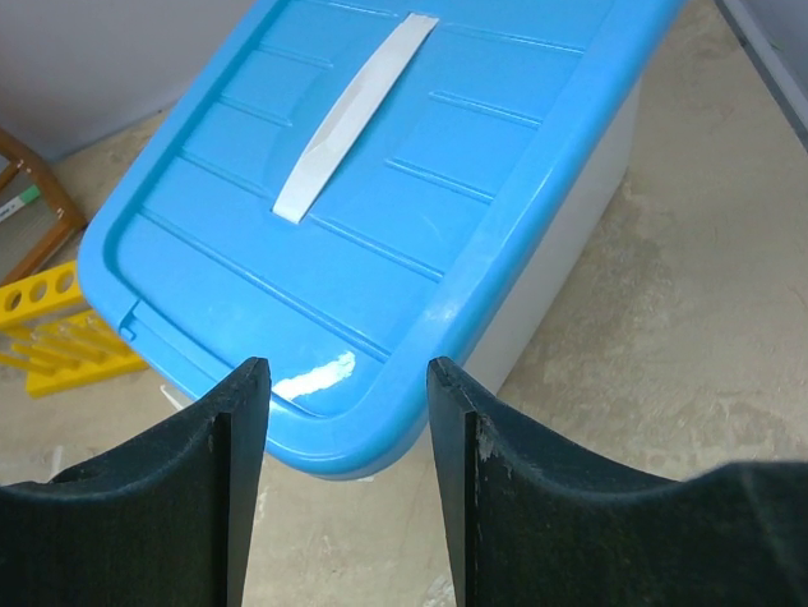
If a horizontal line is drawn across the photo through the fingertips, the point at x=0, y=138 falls above it.
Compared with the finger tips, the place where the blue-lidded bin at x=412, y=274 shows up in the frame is higher.
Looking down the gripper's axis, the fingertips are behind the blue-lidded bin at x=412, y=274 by 80 mm.
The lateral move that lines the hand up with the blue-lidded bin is 27 mm right.
